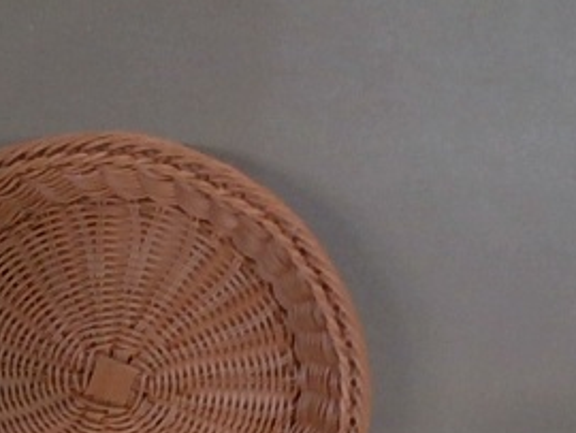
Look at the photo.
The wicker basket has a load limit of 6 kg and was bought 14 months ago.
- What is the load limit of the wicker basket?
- The wicker basket's load limit is 6 kg.
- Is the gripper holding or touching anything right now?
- No gripper is visible, and nothing appears to be held or touched.
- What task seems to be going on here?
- No clear task; just viewing a basket
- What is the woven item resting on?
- A plain grey surface
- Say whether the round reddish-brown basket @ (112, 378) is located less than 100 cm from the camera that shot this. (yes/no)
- Yes.
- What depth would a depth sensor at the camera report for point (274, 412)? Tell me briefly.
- About 48.9 cm.
